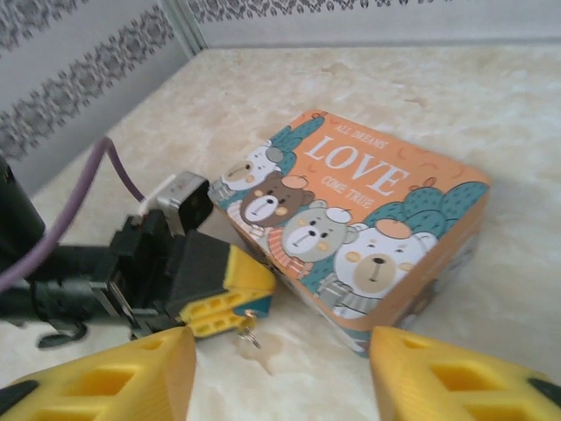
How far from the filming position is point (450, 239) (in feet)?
0.665

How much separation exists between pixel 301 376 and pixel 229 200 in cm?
14.0

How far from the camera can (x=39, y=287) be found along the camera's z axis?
219mm

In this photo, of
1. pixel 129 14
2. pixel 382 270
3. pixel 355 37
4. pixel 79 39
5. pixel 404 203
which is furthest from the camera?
pixel 129 14

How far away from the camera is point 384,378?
0.273ft

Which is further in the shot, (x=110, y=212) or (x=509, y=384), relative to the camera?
(x=110, y=212)

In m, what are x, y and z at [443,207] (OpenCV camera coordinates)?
(0.097, -0.004, 0.205)

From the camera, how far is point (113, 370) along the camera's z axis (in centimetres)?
7.1

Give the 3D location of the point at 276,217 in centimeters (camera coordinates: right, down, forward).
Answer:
(-0.3, 0.3, 24.5)

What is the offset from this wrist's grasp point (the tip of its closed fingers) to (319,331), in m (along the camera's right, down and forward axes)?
(0.028, 0.053, 0.165)

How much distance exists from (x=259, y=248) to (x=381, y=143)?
0.120 meters

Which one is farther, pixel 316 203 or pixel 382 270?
pixel 316 203

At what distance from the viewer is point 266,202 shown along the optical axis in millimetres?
258

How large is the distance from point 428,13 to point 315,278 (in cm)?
44.1

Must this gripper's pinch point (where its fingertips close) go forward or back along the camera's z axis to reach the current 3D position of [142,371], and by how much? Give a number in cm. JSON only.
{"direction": "back", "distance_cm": 2.6}

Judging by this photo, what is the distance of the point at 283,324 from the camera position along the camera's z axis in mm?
272

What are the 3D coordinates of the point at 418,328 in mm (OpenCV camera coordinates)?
(95, 79, 236)

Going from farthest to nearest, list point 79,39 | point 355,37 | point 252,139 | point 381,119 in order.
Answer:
point 79,39 → point 355,37 → point 252,139 → point 381,119

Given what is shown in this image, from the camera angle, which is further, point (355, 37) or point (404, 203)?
point (355, 37)

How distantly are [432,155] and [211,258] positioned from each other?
0.163 m

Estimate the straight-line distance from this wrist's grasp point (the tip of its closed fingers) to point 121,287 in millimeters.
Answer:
144

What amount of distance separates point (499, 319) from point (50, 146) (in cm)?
72.7

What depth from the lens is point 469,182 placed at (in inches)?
8.24

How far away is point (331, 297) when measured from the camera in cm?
19.2

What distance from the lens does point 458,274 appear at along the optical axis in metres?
0.250

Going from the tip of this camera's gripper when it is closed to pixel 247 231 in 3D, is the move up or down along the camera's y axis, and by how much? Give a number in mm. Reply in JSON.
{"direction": "up", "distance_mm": 23}

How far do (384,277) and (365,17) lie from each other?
1.552 ft
